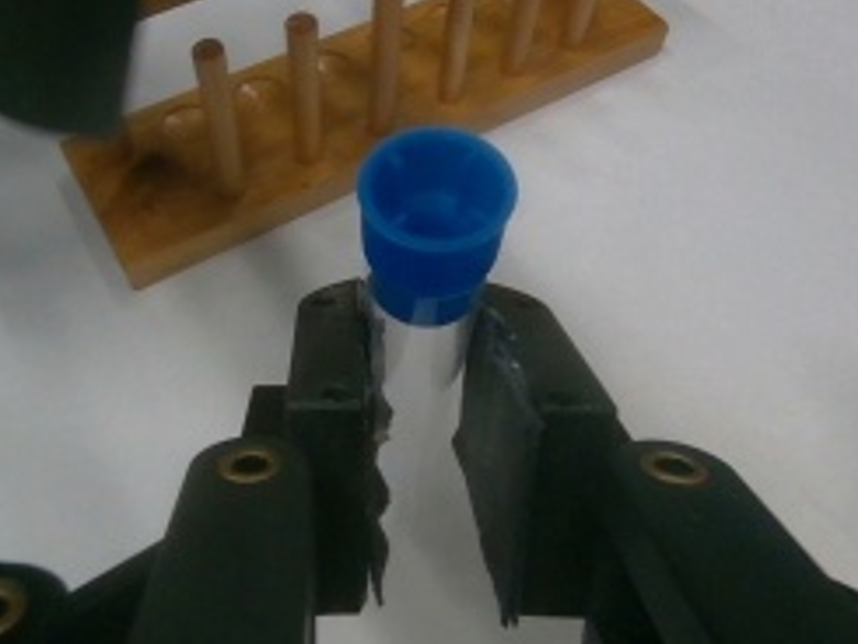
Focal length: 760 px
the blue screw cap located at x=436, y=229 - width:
0.012 meters
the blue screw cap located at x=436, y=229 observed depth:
0.068 meters
